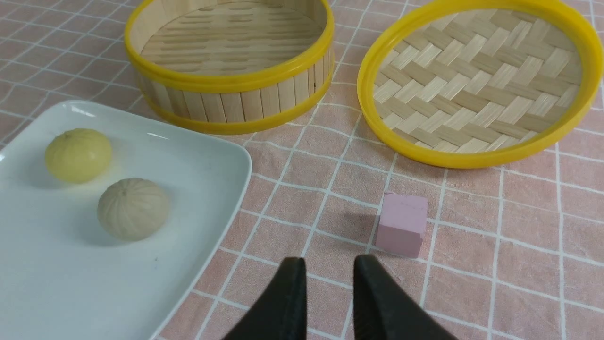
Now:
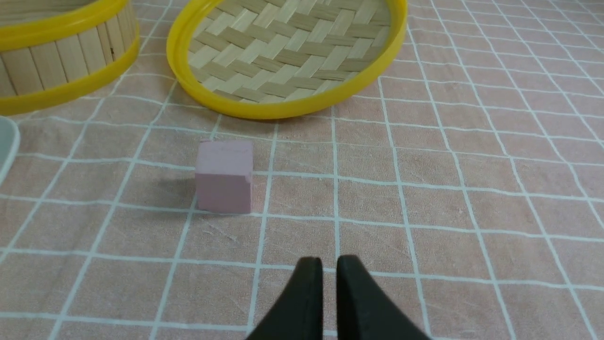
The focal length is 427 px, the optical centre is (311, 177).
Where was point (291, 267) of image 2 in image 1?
[449, 318]
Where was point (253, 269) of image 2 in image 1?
hidden
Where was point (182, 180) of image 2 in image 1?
[363, 216]
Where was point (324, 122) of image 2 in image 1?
[493, 173]
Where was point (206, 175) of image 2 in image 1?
[389, 227]
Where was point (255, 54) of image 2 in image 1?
[433, 93]
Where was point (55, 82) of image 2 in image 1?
[272, 113]
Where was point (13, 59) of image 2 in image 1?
[248, 97]
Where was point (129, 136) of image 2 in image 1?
[323, 166]
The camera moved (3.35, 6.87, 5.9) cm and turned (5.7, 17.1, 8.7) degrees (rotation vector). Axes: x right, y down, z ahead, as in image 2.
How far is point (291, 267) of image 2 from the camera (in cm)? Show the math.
Same point in image 1: (449, 318)
Lens distortion: small
Corrected for the turn = (449, 318) rotated by (-5.7, -17.1, -8.7) degrees = (342, 345)
Shift in y = 345 - 267 = 78 px
Pixels from centre = 345 - 177 = 168 px
Depth = (focal length * move down - pixels from centre * move ahead) / shift = (427 * 6.87 - 168 * 5.9) / 78 = (2933.49 - 991.2) / 78 = 1942.29 / 78 = 24.9 cm
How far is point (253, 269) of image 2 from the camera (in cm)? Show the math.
Same point in image 1: hidden, so can't triangulate
Depth by eye ≈ 25.2 cm
